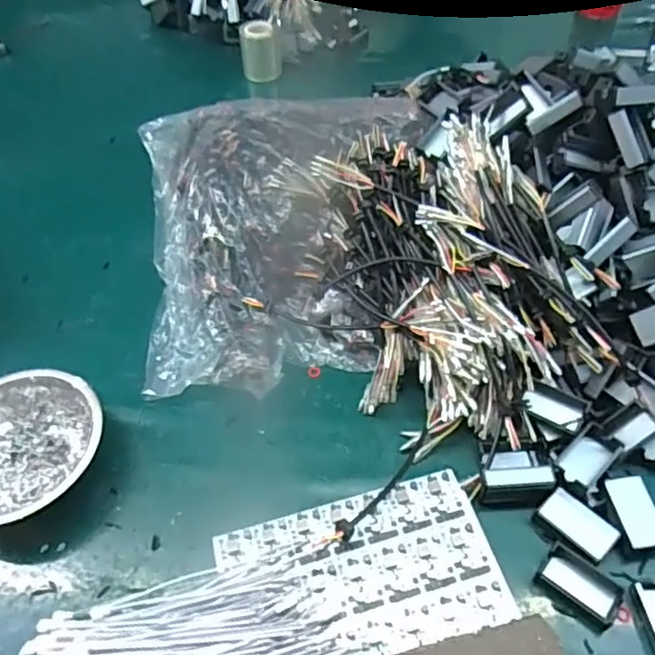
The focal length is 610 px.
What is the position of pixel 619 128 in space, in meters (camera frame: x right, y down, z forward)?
(0.246, -0.167, 0.509)

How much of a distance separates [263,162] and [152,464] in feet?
0.998

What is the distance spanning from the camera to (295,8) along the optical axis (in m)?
0.788

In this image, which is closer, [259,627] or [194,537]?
[259,627]

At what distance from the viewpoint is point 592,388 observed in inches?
19.20

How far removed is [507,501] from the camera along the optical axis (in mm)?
444

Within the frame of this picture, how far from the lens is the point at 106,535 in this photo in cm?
45.2

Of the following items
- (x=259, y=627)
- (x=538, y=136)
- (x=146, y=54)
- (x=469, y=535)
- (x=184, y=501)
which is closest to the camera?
(x=259, y=627)

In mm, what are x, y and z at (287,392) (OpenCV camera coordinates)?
(-35, 56, 519)

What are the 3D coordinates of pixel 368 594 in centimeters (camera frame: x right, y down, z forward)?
(2.7, 17.1, 38.9)

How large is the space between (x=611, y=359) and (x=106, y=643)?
0.402 m

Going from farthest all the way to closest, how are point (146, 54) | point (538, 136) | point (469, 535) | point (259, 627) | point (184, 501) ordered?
1. point (146, 54)
2. point (538, 136)
3. point (184, 501)
4. point (469, 535)
5. point (259, 627)

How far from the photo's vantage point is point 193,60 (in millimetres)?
898

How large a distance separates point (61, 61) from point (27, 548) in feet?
2.310

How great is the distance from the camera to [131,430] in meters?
0.500

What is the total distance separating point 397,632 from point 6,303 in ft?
1.530

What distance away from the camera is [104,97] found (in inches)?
32.04

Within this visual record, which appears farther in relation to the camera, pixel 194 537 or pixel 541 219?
pixel 541 219

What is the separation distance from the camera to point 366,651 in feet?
1.200

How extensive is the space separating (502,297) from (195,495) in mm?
286

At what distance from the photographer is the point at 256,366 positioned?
0.522 meters

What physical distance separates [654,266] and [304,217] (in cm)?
30.0

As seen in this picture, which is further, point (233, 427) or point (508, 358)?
point (233, 427)
